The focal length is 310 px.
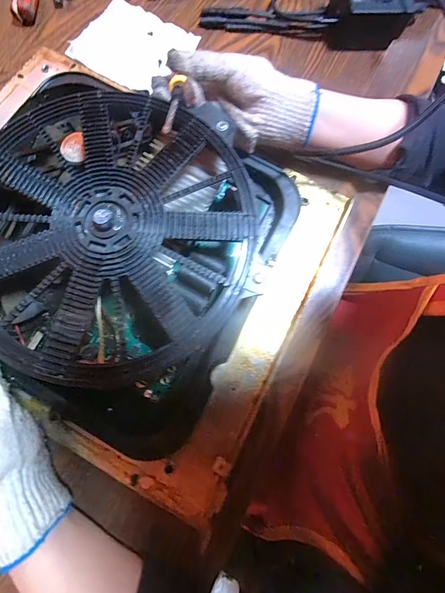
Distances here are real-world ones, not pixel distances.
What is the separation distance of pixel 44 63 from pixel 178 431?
410 millimetres

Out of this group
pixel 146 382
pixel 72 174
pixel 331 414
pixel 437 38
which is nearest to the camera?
pixel 72 174

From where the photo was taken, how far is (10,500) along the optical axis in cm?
21.5

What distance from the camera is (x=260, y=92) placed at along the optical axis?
24.7 centimetres

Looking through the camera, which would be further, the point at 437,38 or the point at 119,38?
the point at 437,38

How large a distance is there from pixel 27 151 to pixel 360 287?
333mm

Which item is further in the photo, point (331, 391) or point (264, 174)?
point (331, 391)

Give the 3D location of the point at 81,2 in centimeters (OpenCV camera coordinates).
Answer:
(-17.8, -37.3, 32.5)

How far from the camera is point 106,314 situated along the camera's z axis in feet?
0.898

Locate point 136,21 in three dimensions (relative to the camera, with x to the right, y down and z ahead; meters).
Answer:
(-0.105, -0.339, 0.323)

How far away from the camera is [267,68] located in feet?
0.821

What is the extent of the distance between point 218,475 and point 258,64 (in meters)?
0.353

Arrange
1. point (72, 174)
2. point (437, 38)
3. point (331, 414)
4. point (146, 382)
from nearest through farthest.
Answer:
1. point (72, 174)
2. point (146, 382)
3. point (331, 414)
4. point (437, 38)

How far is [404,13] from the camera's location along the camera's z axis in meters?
0.309

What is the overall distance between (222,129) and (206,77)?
60 mm

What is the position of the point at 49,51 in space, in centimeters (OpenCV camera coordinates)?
(-20.5, -29.1, 31.2)

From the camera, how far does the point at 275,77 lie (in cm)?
25.1

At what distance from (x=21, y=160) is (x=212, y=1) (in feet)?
1.078

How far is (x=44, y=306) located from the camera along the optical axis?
27.2 cm

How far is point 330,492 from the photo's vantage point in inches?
11.07

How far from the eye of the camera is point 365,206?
327 millimetres

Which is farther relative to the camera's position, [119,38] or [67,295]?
[119,38]

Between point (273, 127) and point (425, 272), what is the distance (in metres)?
0.406
